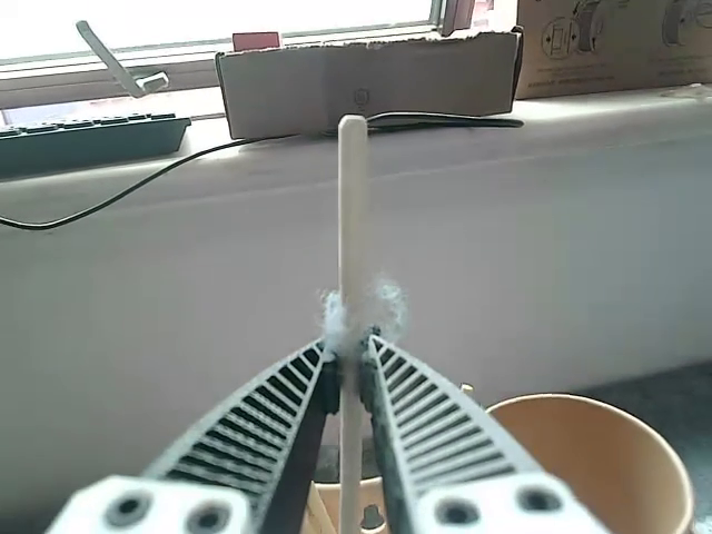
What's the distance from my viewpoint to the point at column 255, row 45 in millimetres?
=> 332
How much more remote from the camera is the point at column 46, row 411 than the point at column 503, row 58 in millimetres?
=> 59
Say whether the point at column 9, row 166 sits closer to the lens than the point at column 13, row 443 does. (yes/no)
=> yes
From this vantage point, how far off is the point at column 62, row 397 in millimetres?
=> 369
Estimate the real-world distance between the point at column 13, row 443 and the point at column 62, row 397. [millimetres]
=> 55
